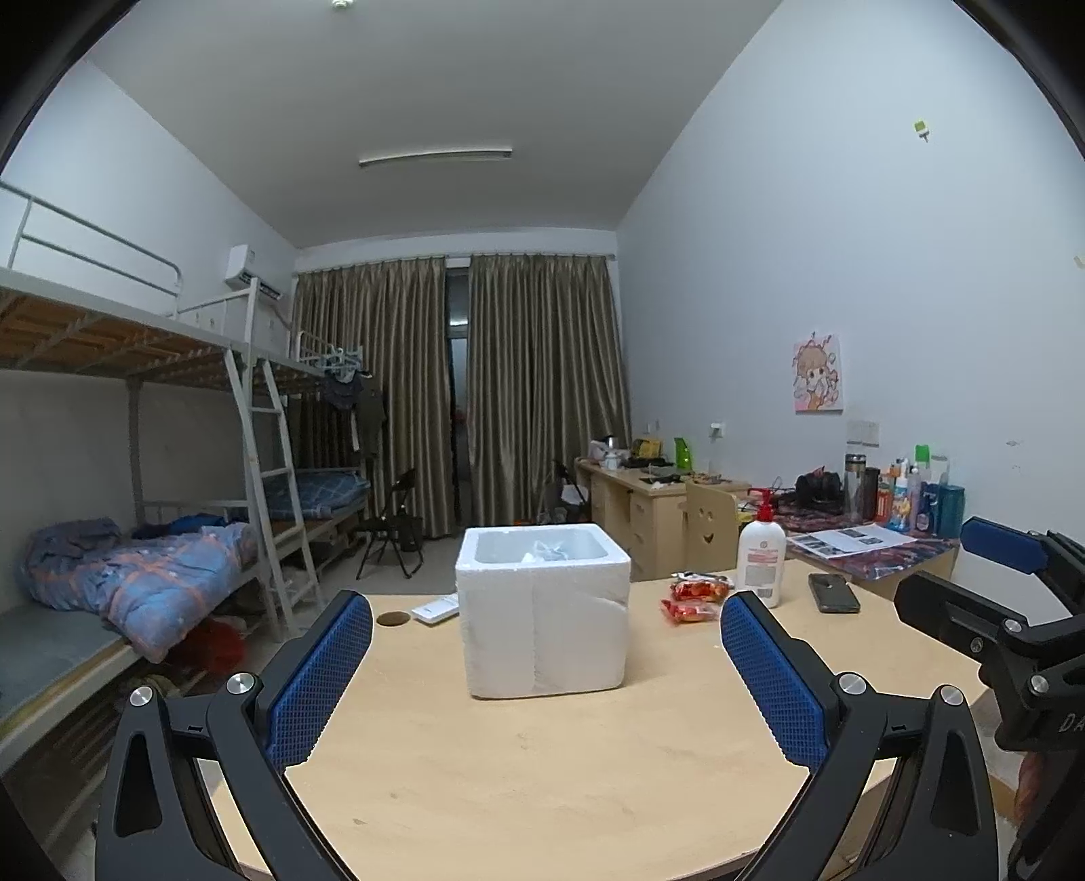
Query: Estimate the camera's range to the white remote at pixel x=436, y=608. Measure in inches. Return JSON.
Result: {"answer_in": 24.6}
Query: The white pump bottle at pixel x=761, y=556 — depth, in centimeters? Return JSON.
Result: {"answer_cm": 58.5}
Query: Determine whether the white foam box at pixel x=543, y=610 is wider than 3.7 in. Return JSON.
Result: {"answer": true}
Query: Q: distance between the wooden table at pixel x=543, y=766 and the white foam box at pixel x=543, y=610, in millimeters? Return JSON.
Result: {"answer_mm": 158}
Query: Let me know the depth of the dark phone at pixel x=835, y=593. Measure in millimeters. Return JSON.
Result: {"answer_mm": 569}
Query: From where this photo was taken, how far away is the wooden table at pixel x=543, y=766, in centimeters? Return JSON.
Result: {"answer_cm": 30.6}
